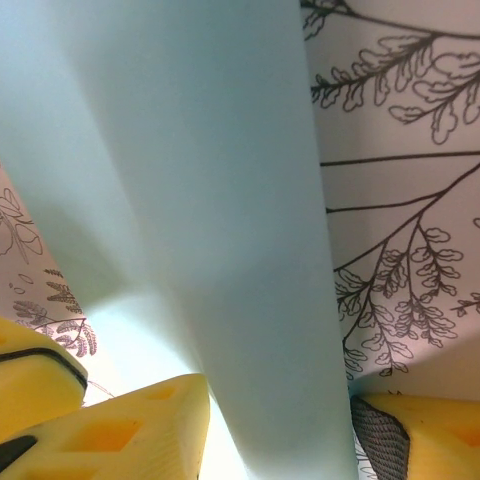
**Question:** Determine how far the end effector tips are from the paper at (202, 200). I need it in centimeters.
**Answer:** The Euclidean distance from the gripper fingertips to the paper at (202, 200) is 5.3 centimeters.

